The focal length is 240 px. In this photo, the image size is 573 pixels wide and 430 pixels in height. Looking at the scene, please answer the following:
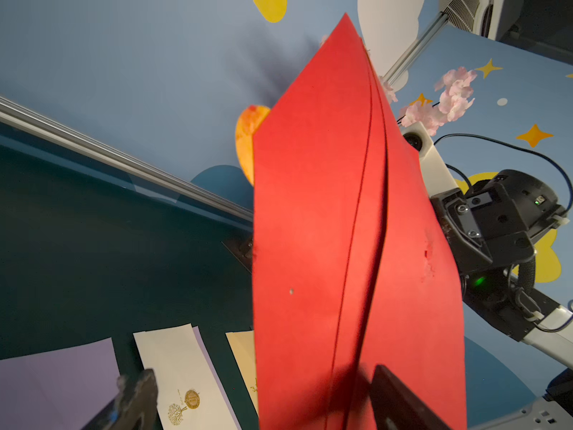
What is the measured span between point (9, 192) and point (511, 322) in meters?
0.67

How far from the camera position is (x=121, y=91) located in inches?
18.35

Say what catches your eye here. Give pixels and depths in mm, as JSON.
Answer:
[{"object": "paper", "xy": [334, 223], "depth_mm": 95}]

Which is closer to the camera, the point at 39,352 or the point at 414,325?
the point at 414,325

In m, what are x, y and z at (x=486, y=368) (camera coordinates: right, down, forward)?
(0.491, 0.357, 0.616)

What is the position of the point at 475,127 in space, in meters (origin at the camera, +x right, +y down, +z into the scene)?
(0.520, -0.223, 0.742)

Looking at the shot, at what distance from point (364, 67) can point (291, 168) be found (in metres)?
0.07

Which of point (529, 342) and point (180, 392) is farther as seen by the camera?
point (180, 392)

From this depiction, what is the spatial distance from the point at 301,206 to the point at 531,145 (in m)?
0.85

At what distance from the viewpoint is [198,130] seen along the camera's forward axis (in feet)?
2.00

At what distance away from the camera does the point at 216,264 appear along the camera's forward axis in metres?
0.59

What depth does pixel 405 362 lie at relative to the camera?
0.346 feet

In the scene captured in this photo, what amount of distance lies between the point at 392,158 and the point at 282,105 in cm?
6.3

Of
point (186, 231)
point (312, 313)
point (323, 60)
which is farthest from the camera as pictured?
point (186, 231)

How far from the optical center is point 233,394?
366mm

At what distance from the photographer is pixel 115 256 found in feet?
1.26

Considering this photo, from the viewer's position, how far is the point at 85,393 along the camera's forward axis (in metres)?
0.23

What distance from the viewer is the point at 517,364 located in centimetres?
59.5
